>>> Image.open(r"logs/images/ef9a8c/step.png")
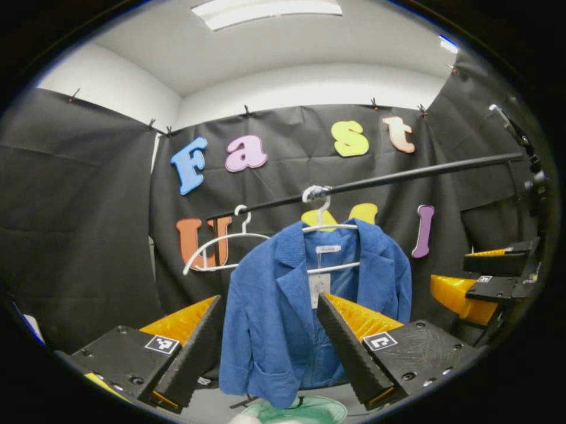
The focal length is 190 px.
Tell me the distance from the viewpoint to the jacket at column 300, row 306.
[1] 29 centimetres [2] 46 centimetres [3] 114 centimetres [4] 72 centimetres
[1] 29 centimetres

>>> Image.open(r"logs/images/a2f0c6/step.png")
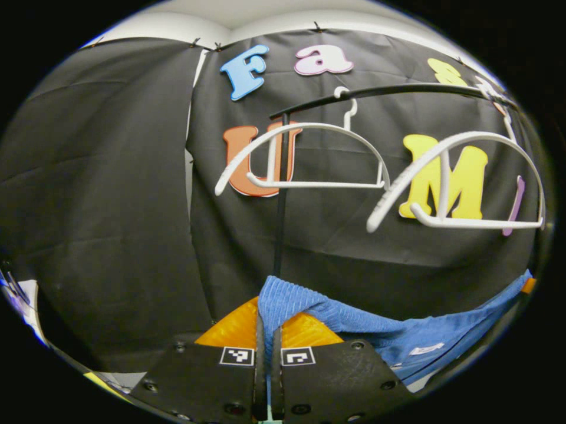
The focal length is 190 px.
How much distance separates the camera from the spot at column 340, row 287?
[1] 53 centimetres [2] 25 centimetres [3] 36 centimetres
[1] 53 centimetres

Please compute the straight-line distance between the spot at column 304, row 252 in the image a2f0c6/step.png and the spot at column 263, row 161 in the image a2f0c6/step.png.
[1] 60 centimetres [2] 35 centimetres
[2] 35 centimetres

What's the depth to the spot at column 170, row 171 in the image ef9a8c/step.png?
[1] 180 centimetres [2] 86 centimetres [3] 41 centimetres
[2] 86 centimetres

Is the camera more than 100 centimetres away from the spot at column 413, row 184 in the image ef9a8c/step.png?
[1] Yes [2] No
[2] No

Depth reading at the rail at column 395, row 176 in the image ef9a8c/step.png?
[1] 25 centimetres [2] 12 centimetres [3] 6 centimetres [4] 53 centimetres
[1] 25 centimetres

